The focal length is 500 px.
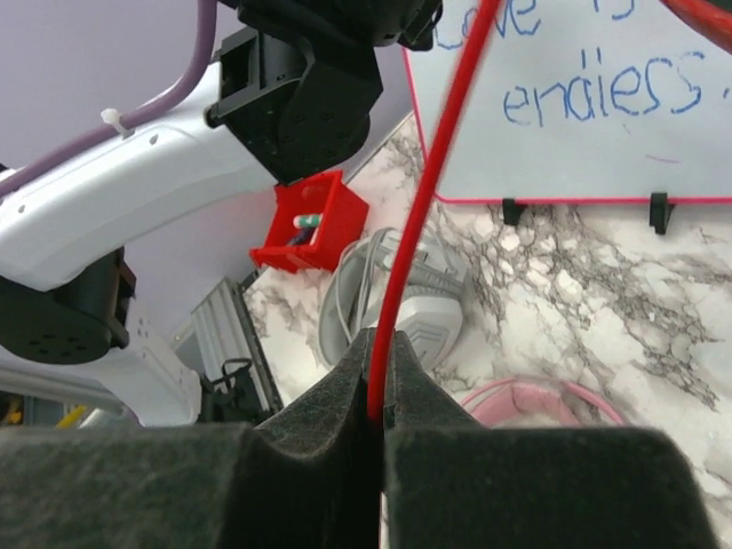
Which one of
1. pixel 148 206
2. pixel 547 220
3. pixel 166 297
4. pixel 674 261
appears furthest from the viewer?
pixel 166 297

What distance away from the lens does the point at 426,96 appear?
1.830 feet

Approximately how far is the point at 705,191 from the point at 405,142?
42.2cm

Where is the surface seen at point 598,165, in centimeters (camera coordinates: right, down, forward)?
(22.3, -10.5, 45.8)

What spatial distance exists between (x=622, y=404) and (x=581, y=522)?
44.8 cm

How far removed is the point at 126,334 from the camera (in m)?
0.409

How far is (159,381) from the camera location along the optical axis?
0.484m

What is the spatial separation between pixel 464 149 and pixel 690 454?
36.7cm

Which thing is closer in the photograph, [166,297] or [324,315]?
[324,315]

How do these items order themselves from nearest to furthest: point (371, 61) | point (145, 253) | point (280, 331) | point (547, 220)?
point (371, 61) → point (547, 220) → point (280, 331) → point (145, 253)

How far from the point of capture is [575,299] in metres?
0.475

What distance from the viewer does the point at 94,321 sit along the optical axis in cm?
35.9

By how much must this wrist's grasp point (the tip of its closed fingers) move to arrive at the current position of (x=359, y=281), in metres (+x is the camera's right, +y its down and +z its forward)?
(-0.013, -0.011, 0.450)

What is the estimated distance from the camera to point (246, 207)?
796 millimetres

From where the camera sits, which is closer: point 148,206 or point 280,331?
point 148,206

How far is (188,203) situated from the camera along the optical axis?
289mm

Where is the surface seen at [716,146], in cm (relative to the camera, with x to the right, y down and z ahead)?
(28.9, -10.6, 38.5)

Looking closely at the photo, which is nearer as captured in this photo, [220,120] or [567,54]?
[220,120]

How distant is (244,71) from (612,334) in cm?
37.7

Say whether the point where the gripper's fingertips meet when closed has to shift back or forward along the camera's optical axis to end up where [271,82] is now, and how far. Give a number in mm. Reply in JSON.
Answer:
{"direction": "forward", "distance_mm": 84}

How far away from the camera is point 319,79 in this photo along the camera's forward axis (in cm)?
22.3

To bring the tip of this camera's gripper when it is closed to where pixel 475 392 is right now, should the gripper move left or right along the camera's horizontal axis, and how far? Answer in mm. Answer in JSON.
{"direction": "right", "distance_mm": 102}

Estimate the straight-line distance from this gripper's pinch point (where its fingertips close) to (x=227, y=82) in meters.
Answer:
0.175

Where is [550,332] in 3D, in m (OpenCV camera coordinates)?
(0.183, 0.057, 0.478)

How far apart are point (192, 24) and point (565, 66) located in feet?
1.452

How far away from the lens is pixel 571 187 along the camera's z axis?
48.5 centimetres

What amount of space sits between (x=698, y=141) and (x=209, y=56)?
1.255 feet
